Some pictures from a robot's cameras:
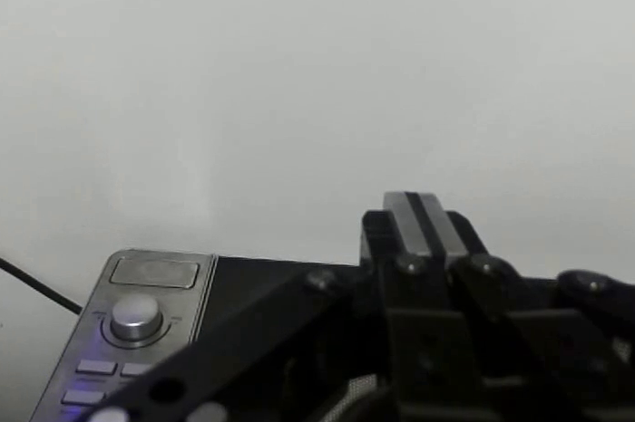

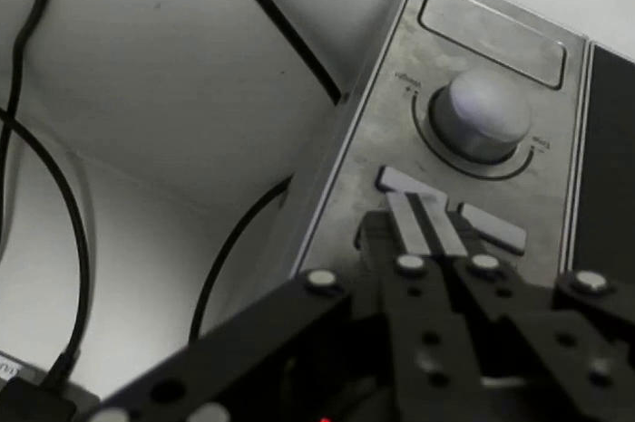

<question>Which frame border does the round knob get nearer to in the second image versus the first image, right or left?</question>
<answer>right</answer>
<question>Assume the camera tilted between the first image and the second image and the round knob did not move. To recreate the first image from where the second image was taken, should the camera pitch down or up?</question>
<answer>up</answer>
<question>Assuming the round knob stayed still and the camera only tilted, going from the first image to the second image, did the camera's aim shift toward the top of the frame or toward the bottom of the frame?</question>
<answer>toward the bottom of the frame</answer>
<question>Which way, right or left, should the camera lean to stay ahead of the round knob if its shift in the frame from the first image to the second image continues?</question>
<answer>right</answer>
